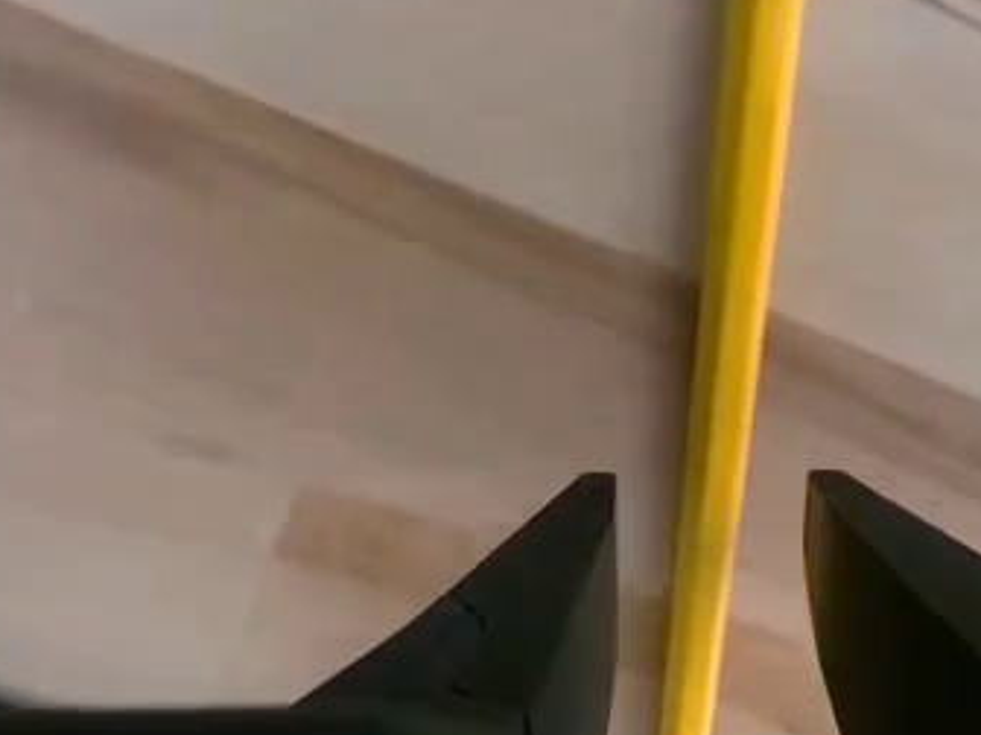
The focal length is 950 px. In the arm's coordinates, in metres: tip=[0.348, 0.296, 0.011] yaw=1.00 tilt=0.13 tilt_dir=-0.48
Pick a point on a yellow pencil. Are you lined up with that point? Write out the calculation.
Yellow pencil: pixel (725, 261)
Going straight down, the gripper lands at: (715, 454)
Offset right in the picture: about 0.000 m
Offset up in the picture: about 0.025 m
Picture right, in the arm's axes = (cos(yaw), sin(yaw)) = (cos(1.00), sin(1.00)) = (0.540, 0.841)
Picture up, in the arm's axes = (-sin(yaw), cos(yaw)) = (-0.841, 0.540)
Move = offset right * picture right + offset up * picture up = 0.000 * (0.540, 0.841) + 0.025 * (-0.841, 0.540) = (-0.021, 0.014) m
Goal = tip + move = (0.348, 0.296) + (-0.021, 0.014) = (0.327, 0.310) m
Length of the move = sqrt((-0.021)^2 + 0.014^2) = 0.025 m
Lined up (within 0.02 m)? 0.025 >= 0.02, so no
